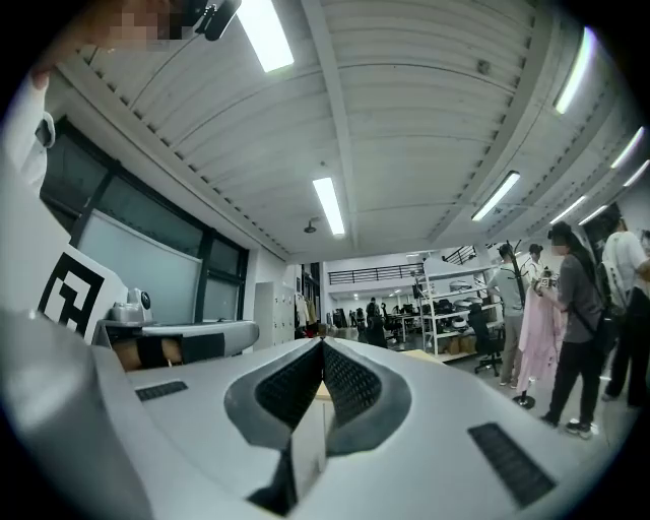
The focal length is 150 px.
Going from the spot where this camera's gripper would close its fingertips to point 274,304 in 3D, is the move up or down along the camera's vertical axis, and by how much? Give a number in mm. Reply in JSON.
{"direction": "down", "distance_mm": 551}

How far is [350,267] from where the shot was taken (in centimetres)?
565.8

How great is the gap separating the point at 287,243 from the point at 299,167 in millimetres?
1901

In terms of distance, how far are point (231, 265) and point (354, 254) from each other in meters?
2.548

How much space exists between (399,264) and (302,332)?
4047mm

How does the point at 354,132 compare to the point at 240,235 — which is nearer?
the point at 354,132

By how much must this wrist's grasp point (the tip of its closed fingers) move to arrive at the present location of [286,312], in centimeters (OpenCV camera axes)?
(-67.0, 78.9, 263.7)

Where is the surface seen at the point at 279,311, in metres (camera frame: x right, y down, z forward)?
(-0.741, 0.754, 2.503)

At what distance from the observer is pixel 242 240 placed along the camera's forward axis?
2.491 m

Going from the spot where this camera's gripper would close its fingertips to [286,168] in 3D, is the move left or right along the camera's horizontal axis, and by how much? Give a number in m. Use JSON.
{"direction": "left", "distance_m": 0.397}

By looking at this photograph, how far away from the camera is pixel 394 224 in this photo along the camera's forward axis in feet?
8.712

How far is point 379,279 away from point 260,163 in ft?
15.880

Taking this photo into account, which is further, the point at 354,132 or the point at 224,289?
the point at 224,289

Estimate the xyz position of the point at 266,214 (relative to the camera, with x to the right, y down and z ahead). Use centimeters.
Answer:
(-89.8, -81.7, 228.1)

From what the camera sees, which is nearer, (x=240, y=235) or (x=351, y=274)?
(x=240, y=235)

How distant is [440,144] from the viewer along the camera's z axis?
3.685ft

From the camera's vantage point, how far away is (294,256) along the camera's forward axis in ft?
12.316

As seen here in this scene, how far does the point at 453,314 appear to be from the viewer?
86.62 inches

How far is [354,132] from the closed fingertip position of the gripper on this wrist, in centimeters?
167.0

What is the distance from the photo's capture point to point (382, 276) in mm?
5178

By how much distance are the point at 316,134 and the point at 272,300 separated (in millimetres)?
2253

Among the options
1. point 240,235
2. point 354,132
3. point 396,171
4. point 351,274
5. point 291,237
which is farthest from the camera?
point 351,274

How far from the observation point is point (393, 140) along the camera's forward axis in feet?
3.872

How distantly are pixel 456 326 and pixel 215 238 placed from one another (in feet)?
14.711

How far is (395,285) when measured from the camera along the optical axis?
4995 millimetres

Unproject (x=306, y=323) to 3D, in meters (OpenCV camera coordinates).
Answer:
(-0.438, 1.427, 3.735)

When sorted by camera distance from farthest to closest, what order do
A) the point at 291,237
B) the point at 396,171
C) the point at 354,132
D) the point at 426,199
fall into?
the point at 291,237 → the point at 426,199 → the point at 396,171 → the point at 354,132
